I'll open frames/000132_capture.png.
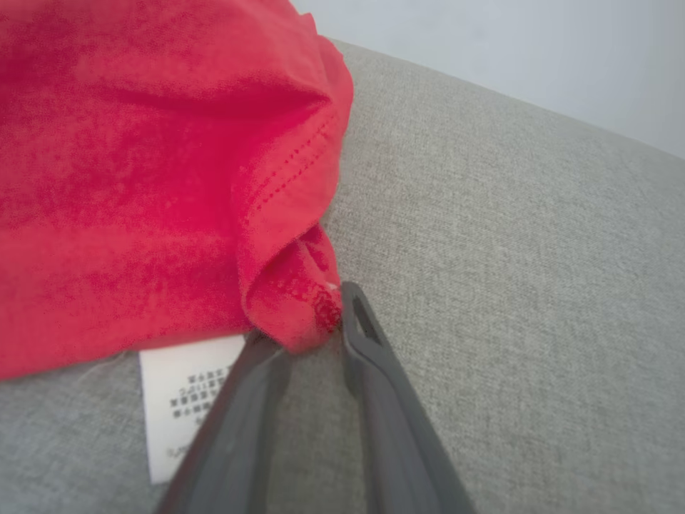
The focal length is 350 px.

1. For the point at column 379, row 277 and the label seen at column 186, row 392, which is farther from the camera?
the point at column 379, row 277
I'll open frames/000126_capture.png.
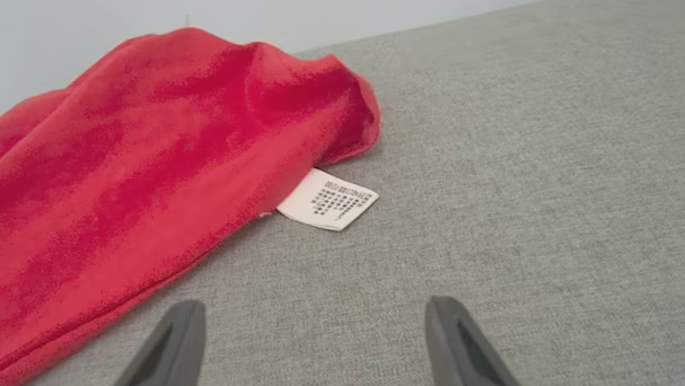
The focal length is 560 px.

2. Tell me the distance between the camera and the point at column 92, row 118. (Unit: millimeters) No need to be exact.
213 millimetres
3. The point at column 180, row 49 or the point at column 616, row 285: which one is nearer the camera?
the point at column 616, row 285
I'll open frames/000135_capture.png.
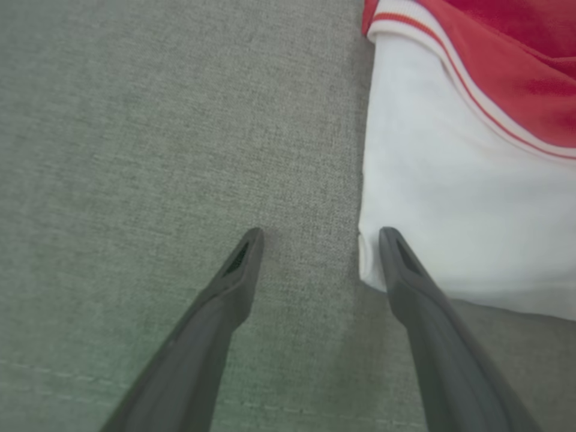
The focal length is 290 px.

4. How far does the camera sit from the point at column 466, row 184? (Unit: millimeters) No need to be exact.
105 millimetres
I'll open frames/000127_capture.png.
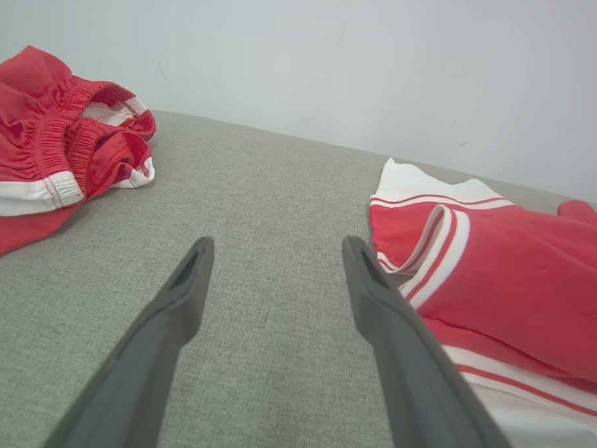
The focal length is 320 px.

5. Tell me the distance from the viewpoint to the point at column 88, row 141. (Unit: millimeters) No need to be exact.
241 millimetres
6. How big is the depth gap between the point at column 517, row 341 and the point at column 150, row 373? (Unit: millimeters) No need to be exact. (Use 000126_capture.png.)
64 millimetres
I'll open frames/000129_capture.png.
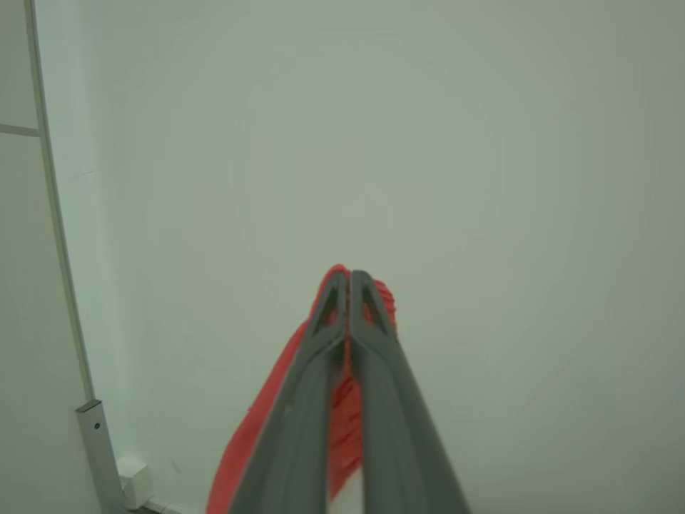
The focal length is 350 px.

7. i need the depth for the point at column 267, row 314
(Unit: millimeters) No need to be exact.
594 millimetres
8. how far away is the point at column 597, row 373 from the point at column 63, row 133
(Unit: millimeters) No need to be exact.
956 millimetres
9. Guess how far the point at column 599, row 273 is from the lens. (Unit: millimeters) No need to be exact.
420 millimetres
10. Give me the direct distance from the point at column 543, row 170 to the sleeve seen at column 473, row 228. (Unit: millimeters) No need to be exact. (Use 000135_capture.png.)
40 millimetres
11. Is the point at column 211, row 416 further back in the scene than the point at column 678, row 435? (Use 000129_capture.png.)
yes
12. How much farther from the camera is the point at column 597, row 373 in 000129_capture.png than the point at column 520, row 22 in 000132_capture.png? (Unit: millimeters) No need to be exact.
60 millimetres
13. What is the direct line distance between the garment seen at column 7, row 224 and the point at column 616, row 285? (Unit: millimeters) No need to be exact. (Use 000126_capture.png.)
199 millimetres
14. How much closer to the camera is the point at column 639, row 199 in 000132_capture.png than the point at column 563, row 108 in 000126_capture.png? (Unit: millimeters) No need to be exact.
59 millimetres
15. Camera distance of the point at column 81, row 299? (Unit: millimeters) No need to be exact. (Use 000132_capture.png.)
88 millimetres
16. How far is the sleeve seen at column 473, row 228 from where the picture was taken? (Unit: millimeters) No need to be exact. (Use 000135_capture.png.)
102 millimetres
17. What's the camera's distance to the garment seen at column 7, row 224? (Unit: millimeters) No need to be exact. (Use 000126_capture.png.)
188 millimetres
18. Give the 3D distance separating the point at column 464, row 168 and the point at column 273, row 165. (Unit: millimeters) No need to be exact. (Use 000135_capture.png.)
74 millimetres
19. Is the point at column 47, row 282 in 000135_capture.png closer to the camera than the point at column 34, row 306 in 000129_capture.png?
yes
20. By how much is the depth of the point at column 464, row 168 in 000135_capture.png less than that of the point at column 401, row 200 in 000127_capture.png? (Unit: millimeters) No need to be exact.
192 millimetres
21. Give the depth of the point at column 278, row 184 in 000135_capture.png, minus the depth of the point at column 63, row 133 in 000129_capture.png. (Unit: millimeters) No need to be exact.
-518 millimetres
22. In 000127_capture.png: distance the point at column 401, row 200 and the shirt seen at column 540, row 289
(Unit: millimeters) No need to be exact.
141 millimetres
